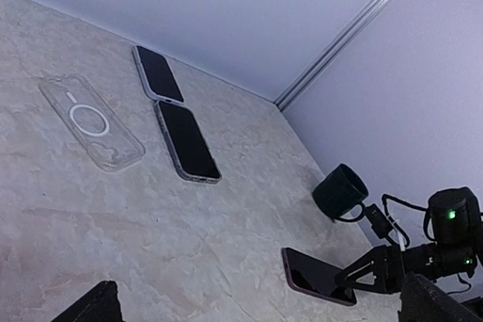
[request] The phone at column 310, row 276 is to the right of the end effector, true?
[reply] yes
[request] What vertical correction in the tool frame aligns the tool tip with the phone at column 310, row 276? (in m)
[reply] down 0.287 meters
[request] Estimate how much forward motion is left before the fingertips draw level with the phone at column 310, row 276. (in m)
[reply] 0.248 meters
